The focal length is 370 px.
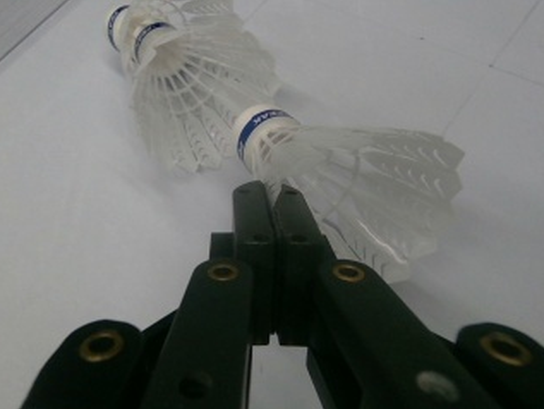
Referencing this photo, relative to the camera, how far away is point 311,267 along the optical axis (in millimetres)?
80

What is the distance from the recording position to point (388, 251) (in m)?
0.13

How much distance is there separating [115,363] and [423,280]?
0.12m

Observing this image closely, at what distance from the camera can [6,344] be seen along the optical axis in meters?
0.15

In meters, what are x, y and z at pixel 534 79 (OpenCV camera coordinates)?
(0.112, -0.053, 0.171)

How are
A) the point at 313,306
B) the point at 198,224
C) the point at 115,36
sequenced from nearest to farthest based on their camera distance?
the point at 313,306, the point at 198,224, the point at 115,36

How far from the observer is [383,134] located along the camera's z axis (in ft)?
0.42

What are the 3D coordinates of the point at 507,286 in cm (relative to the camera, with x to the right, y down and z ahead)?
(8.2, 2.9, 13.9)

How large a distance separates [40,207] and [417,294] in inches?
6.84

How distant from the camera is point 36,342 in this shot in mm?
148

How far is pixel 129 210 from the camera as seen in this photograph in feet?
0.55

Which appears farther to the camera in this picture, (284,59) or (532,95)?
(284,59)

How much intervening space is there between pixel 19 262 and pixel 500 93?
229 mm

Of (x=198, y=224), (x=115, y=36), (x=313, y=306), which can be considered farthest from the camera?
(x=115, y=36)

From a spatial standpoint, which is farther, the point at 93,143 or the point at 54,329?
the point at 93,143

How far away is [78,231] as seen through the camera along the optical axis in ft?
0.55

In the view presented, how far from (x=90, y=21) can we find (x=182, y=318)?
0.777 feet

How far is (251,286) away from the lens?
0.07 m

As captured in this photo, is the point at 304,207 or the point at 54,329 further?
the point at 54,329

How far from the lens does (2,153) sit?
191 millimetres

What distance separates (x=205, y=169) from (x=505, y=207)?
0.12 m

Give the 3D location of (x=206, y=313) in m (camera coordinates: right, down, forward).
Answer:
(-0.011, 0.018, 0.061)

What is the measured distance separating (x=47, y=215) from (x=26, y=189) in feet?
0.07
